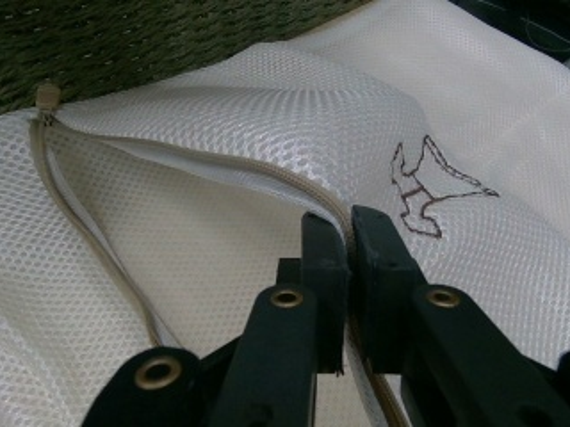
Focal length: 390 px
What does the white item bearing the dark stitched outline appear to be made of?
It appears to be made of a mesh fabric.
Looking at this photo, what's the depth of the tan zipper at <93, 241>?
Looks like 22.3 cm.
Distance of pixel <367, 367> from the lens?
That's 8.3 cm.
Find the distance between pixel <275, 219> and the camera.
It's 22.6 cm away.
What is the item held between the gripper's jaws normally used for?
Opening and closing fabric items
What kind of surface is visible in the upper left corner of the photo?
A dark green, woven-looking textured surface
